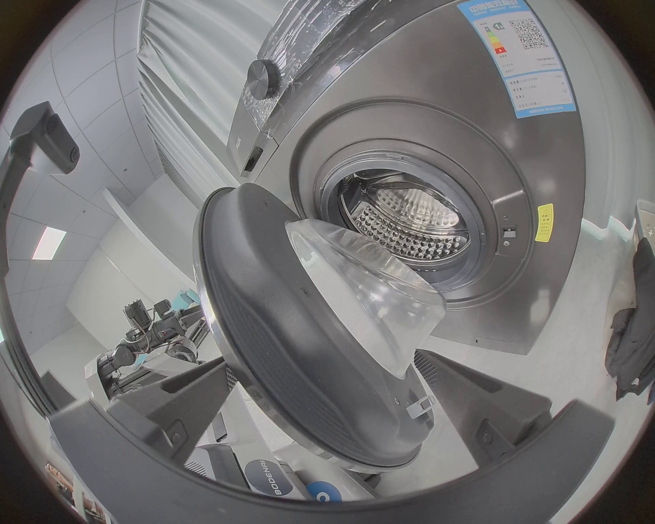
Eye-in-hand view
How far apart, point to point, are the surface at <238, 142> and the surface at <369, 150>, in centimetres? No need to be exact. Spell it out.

twenty-nine centimetres

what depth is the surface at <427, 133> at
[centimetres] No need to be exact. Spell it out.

fifteen centimetres

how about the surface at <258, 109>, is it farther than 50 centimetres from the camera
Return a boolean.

false

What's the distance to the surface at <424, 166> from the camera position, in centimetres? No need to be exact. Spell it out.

eighteen centimetres

